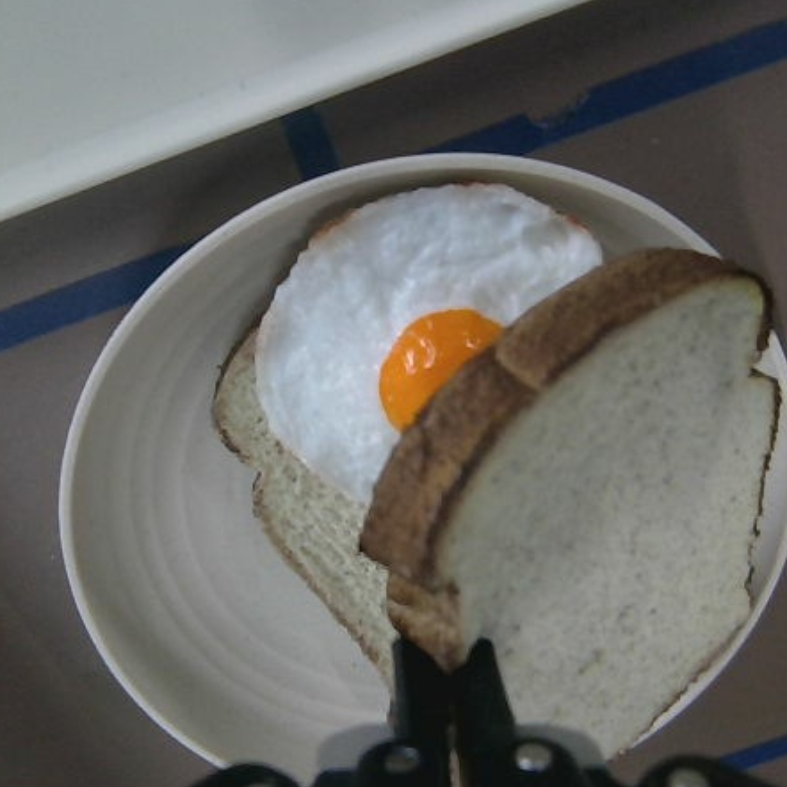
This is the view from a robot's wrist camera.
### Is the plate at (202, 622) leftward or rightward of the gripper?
Left, as far as I can tell.

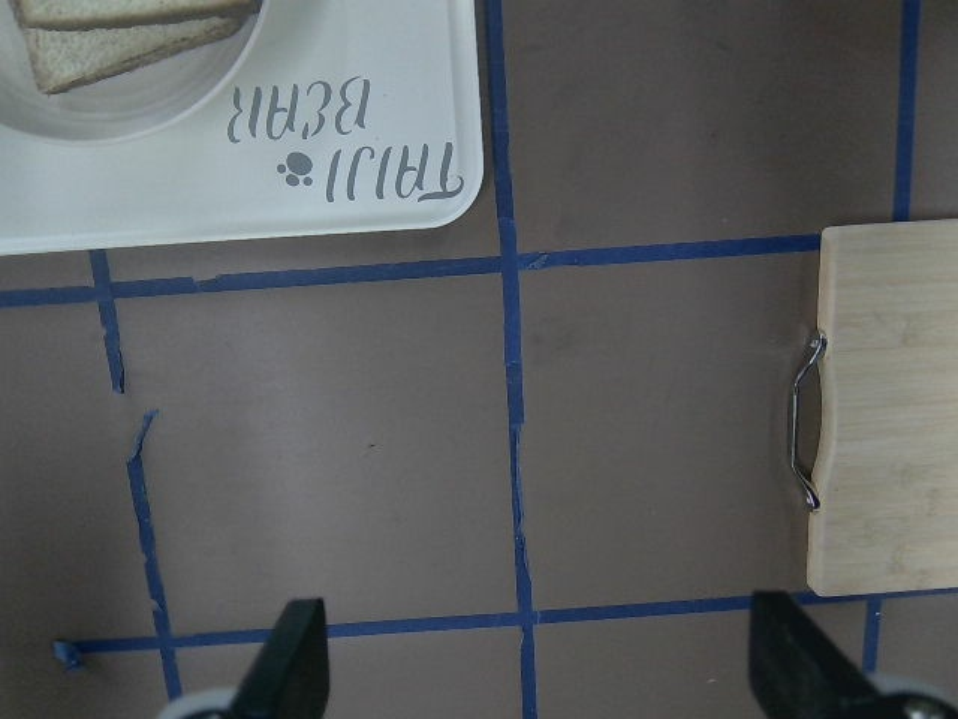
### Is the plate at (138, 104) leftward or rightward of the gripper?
Left, as far as I can tell.

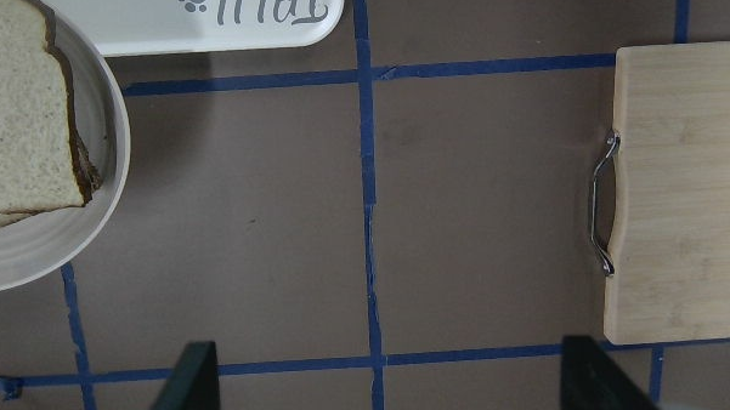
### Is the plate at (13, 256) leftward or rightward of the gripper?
Left, as far as I can tell.

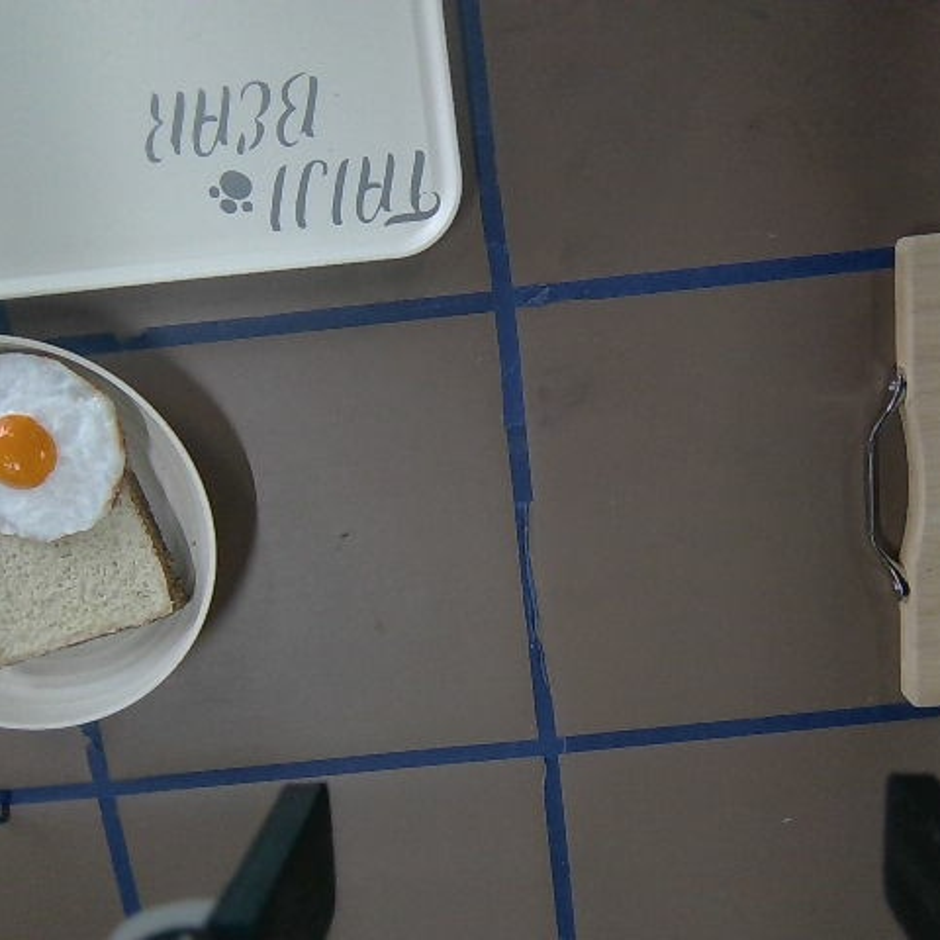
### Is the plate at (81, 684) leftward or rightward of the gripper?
Left, as far as I can tell.

